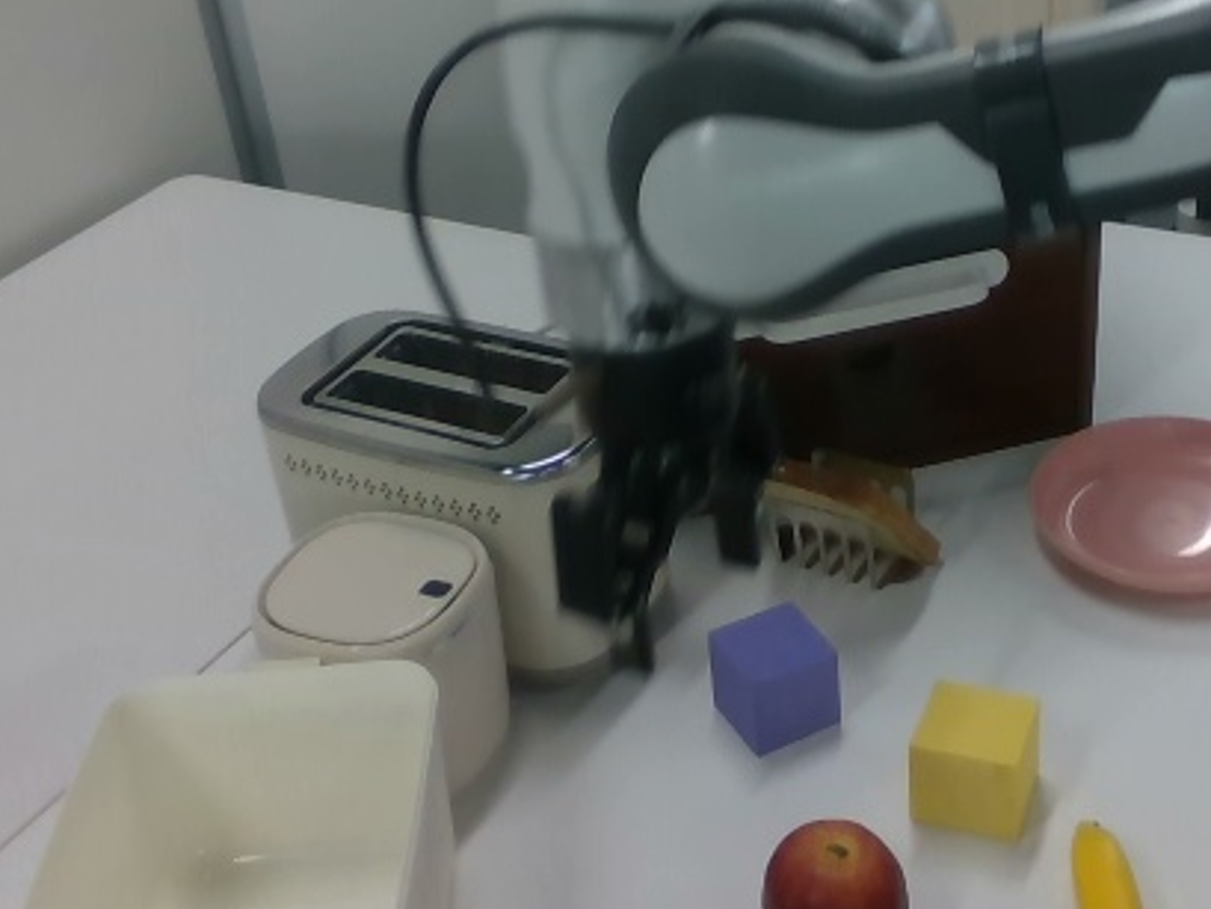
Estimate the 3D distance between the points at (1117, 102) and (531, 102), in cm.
24.3
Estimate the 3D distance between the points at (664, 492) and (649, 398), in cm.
5.7
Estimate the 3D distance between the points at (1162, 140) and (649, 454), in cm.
29.9
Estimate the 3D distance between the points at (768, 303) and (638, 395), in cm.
15.5
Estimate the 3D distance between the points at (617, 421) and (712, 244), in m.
0.187
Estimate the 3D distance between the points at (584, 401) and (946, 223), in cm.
23.9
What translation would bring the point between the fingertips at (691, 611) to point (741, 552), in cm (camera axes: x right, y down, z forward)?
2.5, -2.7, 2.3
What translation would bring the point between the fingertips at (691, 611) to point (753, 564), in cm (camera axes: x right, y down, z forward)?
3.1, -2.1, 2.2
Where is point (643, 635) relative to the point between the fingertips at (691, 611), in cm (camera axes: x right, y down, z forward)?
-2.2, 0.5, -5.0
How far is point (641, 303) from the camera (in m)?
0.741
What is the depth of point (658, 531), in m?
0.807
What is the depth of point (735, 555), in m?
0.901
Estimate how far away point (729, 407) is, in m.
0.794
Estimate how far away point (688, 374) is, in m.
0.770
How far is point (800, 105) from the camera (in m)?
0.593
